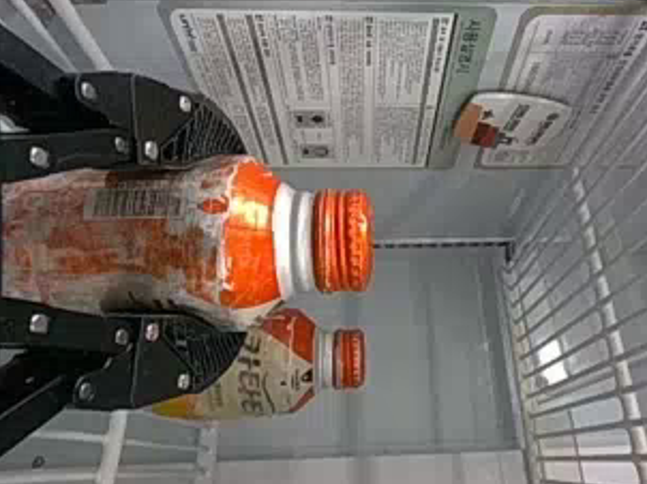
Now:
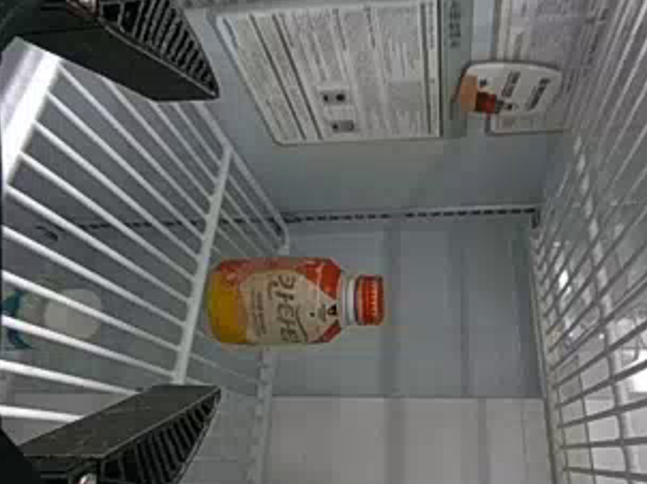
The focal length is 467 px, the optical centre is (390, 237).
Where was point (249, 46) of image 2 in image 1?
[212, 51]
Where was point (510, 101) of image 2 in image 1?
[512, 135]
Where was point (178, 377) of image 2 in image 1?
[107, 477]
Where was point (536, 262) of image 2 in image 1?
[510, 298]
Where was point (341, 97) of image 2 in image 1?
[319, 119]
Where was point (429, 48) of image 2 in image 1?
[433, 71]
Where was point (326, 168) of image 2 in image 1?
hidden
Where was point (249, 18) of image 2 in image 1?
[217, 17]
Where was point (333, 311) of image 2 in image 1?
[308, 377]
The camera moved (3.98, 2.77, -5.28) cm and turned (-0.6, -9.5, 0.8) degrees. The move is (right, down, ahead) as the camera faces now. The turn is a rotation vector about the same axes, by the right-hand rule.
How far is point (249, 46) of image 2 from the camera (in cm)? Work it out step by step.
Same point in image 1: (212, 51)
Lens distortion: small
Corrected for the turn = (212, 51) rotated by (0.6, 9.5, -0.8) degrees = (293, 56)
Parallax in x = 293 - 249 = 44 px
Pixels from centre = 293 - 390 = -97 px
Depth = (focal length · move right - pixels from centre · move ahead) / parallax = (467 · 3.98 - (-97) · (-5.28)) / 44 = (1858.66 - 512.16) / 44 = 1346.5 / 44 = 30.6 cm
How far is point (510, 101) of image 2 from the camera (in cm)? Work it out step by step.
Same point in image 1: (512, 135)
Lens distortion: small
Corrected for the turn = (512, 135) rotated by (0.6, 9.5, -0.8) degrees = (598, 121)
Parallax in x = 598 - 510 = 88 px
Pixels from centre = 598 - 390 = 208 px
Depth = (focal length · move right - pixels from centre · move ahead) / parallax = (467 · 3.98 - 208 · (-5.28)) / 88 = (1858.66 - (-1098.24)) / 88 = 2956.9 / 88 = 33.6 cm
